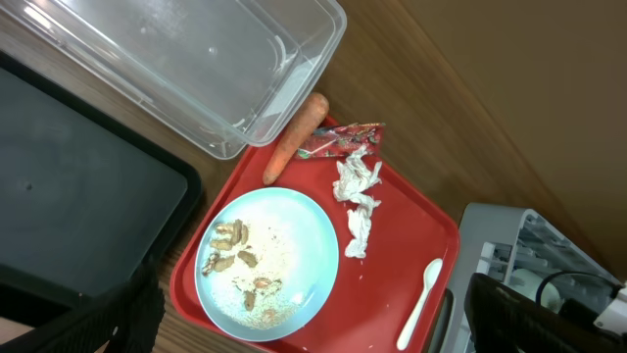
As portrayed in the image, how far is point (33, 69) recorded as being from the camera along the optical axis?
295 millimetres

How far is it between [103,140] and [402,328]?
0.49 meters

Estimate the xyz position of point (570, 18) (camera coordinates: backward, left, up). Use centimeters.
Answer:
(-42.0, -34.2, 21.2)

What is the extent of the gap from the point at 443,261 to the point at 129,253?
477 millimetres

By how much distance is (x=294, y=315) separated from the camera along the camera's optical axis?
1.337 feet

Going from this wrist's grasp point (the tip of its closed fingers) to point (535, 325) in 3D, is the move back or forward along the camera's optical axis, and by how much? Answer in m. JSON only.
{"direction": "back", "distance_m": 0.030}

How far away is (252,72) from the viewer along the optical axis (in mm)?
401

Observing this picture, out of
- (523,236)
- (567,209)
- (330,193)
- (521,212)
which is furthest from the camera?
(567,209)

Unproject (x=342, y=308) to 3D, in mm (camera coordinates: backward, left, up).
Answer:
(-453, -40, -187)

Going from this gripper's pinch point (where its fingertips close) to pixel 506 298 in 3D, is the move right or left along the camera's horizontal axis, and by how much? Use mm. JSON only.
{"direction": "right", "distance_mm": 47}

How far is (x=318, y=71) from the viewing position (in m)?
0.33

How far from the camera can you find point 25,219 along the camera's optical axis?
290mm

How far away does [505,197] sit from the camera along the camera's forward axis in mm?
653

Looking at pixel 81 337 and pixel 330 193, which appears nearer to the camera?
pixel 81 337

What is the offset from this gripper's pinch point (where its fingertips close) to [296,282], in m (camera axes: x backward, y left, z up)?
(-0.319, 0.022, -0.104)

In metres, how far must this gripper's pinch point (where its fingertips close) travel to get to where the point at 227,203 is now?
0.30

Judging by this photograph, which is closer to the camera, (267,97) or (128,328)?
(128,328)

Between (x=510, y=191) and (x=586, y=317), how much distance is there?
0.871ft

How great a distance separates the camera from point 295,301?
41.2 centimetres

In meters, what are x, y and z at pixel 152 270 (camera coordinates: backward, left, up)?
(-0.332, 0.170, -0.097)

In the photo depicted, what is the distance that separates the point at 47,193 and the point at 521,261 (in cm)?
72.1

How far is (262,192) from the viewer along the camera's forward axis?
0.39 meters

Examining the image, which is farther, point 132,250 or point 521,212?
point 521,212

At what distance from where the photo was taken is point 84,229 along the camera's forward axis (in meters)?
0.31

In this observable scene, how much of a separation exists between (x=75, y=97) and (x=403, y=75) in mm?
447

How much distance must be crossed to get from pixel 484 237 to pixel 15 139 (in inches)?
24.80

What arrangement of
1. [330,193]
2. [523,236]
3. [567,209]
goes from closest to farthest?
[330,193]
[523,236]
[567,209]
